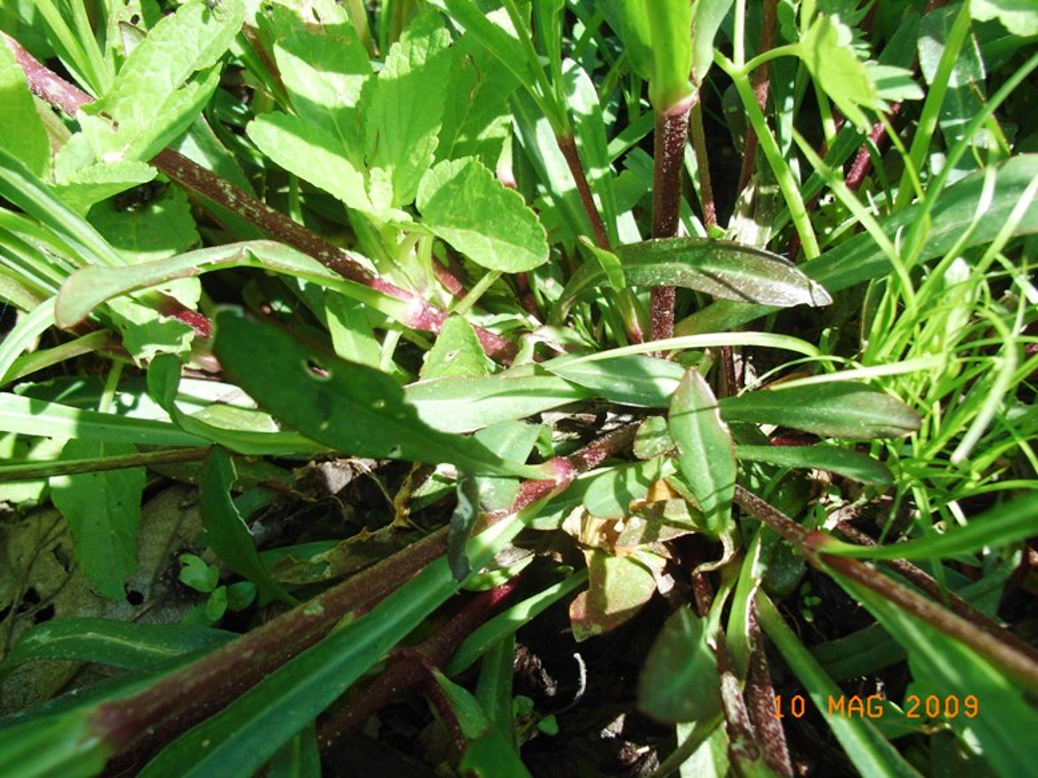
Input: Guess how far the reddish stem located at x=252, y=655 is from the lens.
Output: 21 cm
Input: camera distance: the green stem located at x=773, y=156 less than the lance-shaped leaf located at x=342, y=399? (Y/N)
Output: N
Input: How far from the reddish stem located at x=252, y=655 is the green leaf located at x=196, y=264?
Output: 8 cm
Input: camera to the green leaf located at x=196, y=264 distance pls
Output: 24 cm
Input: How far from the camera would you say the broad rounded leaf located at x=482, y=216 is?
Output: 24 cm
